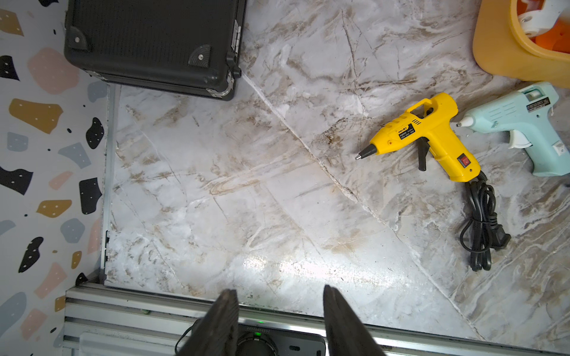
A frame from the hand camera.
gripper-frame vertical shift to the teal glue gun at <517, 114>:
Up: 0.051m
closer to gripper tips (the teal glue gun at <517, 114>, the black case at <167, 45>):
The black case
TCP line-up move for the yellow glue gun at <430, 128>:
Right: 0.189m, then up: 0.035m
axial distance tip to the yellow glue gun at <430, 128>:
0.193m
